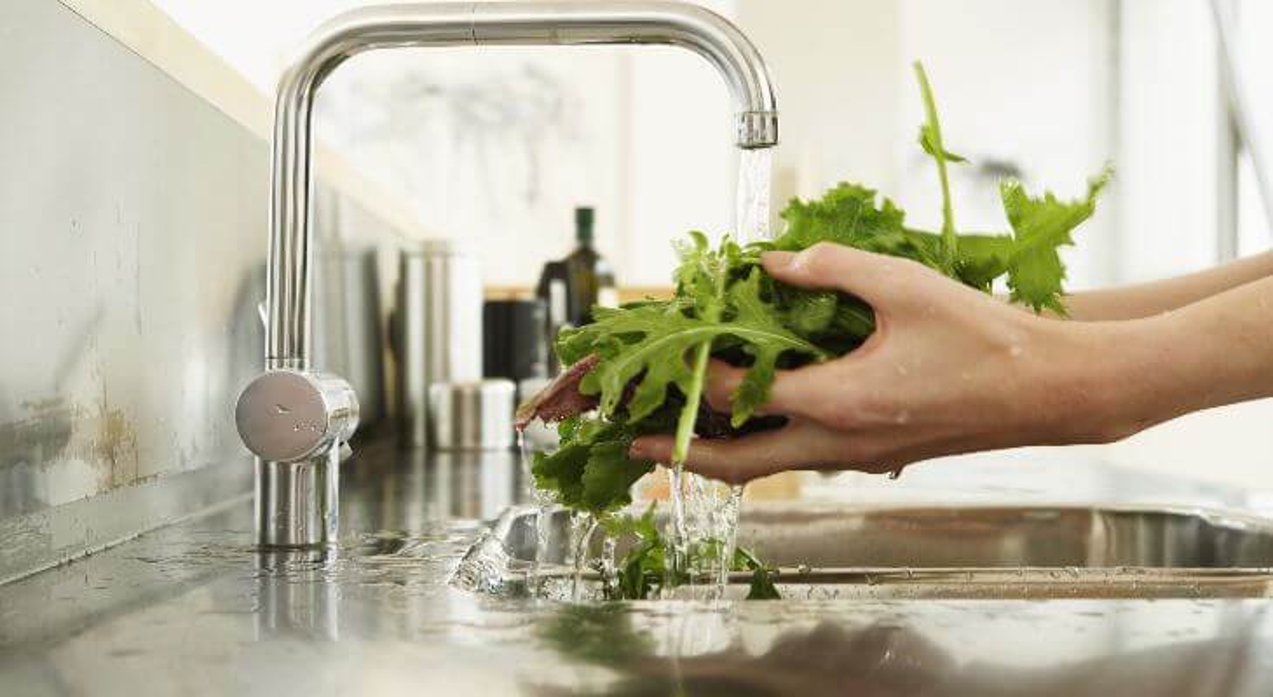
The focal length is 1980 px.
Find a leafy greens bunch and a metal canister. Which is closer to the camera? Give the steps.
Leafy greens bunch: at (778, 319), depth ~ 68.8 cm
Metal canister: at (435, 328), depth ~ 183.3 cm
Compare the depths: 68.8 < 183.3
Closer to the camera: leafy greens bunch
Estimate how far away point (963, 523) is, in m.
1.132
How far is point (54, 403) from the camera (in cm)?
80.3
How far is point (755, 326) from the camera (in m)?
0.673
